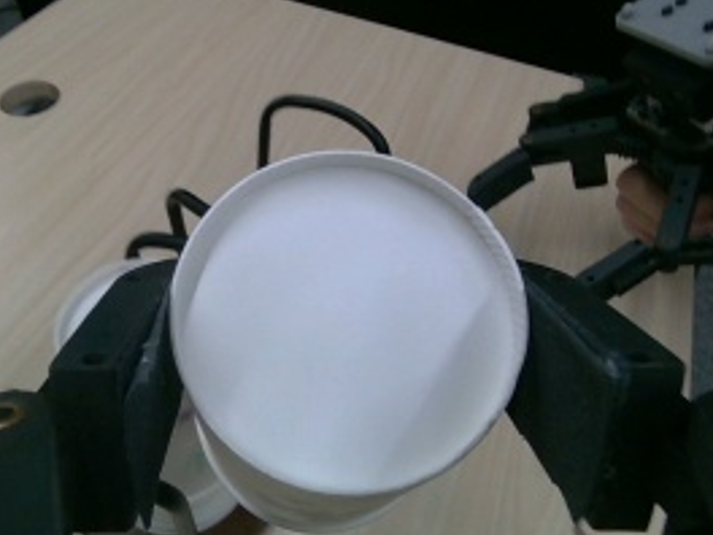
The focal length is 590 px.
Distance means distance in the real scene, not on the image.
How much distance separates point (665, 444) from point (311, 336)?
0.150 ft

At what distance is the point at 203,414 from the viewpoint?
0.079m

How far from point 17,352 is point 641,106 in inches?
14.10

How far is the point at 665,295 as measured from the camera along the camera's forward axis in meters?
0.401

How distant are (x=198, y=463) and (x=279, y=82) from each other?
0.371m

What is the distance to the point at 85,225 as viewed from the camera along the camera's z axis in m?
0.377

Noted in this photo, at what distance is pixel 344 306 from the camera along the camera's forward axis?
0.284ft

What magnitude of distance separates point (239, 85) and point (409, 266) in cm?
44.5

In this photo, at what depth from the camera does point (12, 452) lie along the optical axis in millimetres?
57

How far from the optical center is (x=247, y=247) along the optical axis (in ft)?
0.286

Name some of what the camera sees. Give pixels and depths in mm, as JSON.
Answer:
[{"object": "cup", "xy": [347, 333], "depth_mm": 86}]

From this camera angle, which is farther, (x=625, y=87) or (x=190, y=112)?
(x=190, y=112)

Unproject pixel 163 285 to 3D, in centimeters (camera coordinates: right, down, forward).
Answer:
(-3.0, 0.3, 8.8)

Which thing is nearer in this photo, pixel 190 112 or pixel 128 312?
pixel 128 312

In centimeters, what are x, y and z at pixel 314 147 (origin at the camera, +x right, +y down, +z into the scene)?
(-3.4, -9.3, 45.4)

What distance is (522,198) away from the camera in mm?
443

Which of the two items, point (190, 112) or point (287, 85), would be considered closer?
point (190, 112)

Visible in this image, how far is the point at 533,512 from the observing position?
303 millimetres
